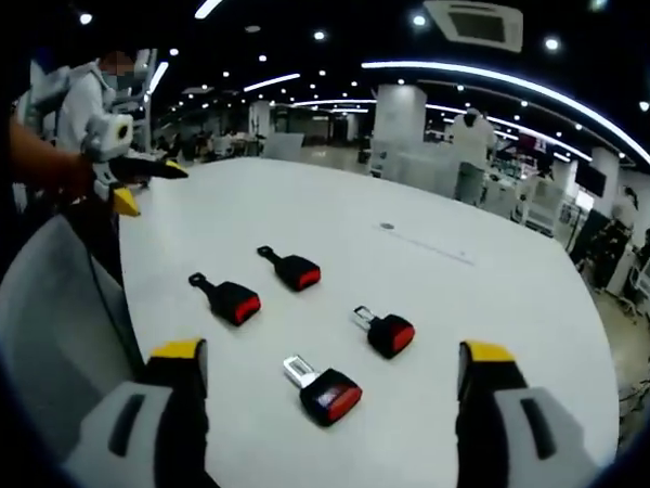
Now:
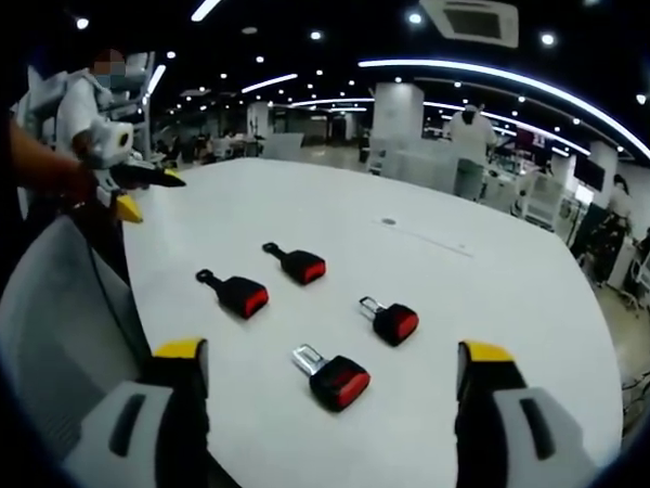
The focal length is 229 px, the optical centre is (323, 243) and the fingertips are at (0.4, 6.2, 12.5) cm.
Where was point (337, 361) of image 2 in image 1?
[328, 374]
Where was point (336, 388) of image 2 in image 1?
[327, 402]
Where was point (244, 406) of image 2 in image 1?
[235, 415]
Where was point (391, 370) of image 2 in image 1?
[385, 384]
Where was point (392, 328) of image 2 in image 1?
[387, 340]
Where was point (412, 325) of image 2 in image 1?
[407, 338]
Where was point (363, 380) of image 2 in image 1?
[354, 394]
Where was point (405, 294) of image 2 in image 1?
[401, 303]
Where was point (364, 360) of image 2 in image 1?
[356, 374]
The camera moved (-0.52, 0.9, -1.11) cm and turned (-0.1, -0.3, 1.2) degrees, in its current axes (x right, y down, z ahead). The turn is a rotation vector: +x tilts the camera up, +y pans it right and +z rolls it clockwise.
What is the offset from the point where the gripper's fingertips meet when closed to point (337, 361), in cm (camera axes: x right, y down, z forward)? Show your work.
In image 1: (328, 374)
Lens distortion: too large to triangulate
Depth ≈ 21.4 cm
Right of the camera ≈ 1.4 cm
Down from the camera ≈ 12.2 cm
From the fingertips = (right, down, depth) − fingertips = (1.4, 12.2, 21.4) − (0.4, 6.2, 12.5) = (1.0, 6.0, 8.9) cm
If I closed now, would that point be between the fingertips? no
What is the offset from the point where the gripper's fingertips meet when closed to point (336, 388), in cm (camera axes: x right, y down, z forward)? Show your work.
In image 1: (327, 402)
Lens distortion: too large to triangulate
Depth ≈ 18.4 cm
Right of the camera ≈ 1.2 cm
Down from the camera ≈ 13.6 cm
From the fingertips = (right, down, depth) − fingertips = (1.2, 13.6, 18.4) − (0.4, 6.2, 12.5) = (0.8, 7.4, 5.9) cm
If I closed now, would that point be between the fingertips? no
